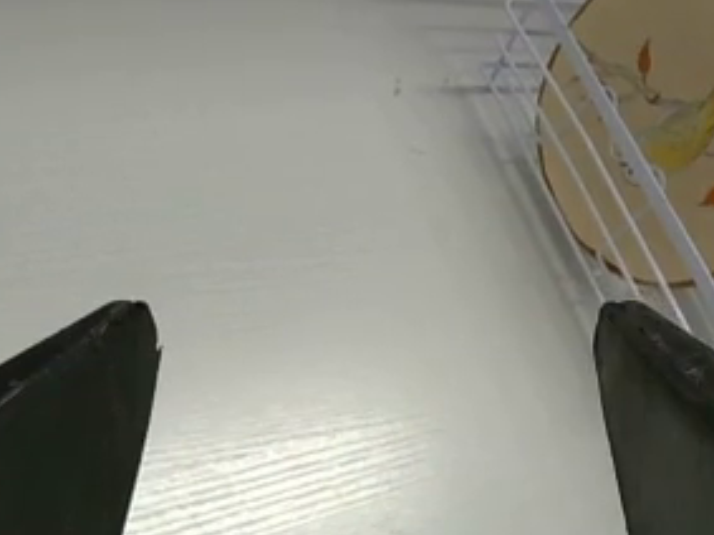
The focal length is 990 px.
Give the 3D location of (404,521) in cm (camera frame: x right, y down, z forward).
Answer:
(2.3, 12.1, 47.8)

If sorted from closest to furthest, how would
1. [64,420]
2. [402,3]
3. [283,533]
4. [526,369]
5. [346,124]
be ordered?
[64,420] < [283,533] < [526,369] < [346,124] < [402,3]

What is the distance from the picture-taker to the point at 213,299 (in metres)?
0.508

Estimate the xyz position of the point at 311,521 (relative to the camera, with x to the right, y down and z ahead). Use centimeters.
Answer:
(-2.0, 11.6, 46.1)

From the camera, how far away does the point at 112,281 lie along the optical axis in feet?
1.616

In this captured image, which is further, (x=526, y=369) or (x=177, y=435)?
(x=526, y=369)

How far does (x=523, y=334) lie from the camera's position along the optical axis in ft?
1.882

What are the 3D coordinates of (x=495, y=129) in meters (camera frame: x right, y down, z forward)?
(0.095, -0.094, 0.667)

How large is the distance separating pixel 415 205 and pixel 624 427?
0.464 meters

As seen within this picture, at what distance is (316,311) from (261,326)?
0.033 metres

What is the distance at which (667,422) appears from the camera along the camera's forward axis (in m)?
0.114

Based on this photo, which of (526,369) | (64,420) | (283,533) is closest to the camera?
(64,420)

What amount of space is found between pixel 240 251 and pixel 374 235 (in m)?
0.083

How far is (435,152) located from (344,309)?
148 millimetres

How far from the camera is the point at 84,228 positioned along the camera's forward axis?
50.3cm

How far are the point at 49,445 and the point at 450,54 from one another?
2.026 feet

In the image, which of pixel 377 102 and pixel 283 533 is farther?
pixel 377 102

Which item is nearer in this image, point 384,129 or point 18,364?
point 18,364

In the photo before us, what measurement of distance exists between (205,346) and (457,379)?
0.138 m

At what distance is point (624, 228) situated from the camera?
57.7 centimetres

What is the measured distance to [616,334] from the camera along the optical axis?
140 mm

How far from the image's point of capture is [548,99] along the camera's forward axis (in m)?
0.622

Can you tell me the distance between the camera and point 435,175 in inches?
24.45
